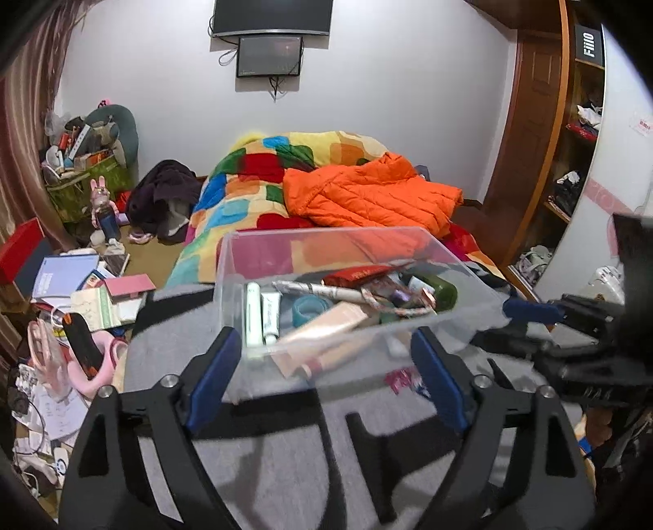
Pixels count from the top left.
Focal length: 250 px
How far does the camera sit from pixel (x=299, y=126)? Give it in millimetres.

1524

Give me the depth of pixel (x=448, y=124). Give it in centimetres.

167.4

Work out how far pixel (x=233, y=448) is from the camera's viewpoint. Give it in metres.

0.142

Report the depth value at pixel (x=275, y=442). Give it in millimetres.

153

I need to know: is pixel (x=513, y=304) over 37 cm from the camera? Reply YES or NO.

NO.

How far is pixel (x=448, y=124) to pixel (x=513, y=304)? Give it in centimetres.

209.9

